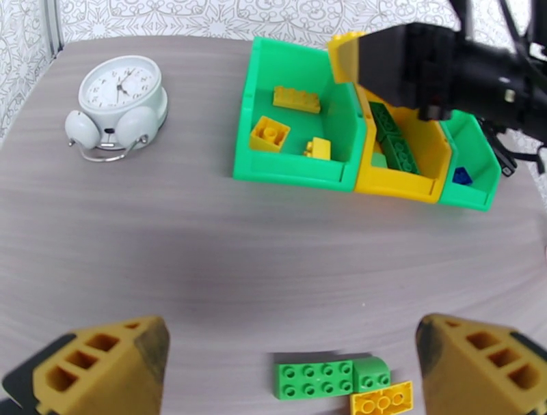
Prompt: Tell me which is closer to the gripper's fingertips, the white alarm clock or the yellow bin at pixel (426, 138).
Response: white alarm clock

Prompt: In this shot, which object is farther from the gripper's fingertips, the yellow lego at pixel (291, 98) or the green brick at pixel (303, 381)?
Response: yellow lego

